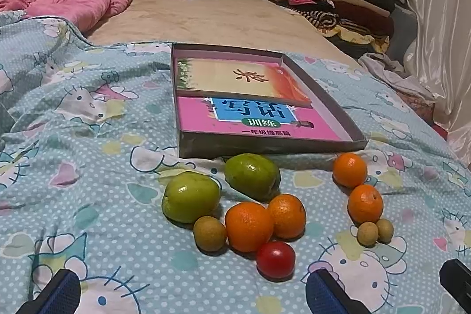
Input: how wide the green fruit at (192, 196) is in inches? Reply in plain English.
Output: I'd say 1.6 inches.
Input: What's the z-distance of the small red fruit at (275, 255) from the camera in inches? Reply in plain English.
Output: Close to 7.5 inches.
Input: Compare the green fruit at (192, 196) with the light-blue cartoon-print blanket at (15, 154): which one is closer to the camera? Reply in plain English.
Output: The closer one is the green fruit.
